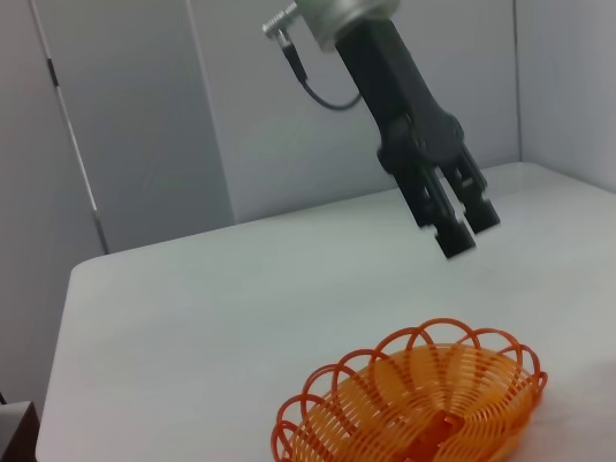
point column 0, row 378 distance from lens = 45.8 inches.
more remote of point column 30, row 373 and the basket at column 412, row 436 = Point column 30, row 373.
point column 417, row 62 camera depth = 34.6 inches.
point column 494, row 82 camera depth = 35.8 inches.
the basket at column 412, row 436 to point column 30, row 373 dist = 36.0 inches.
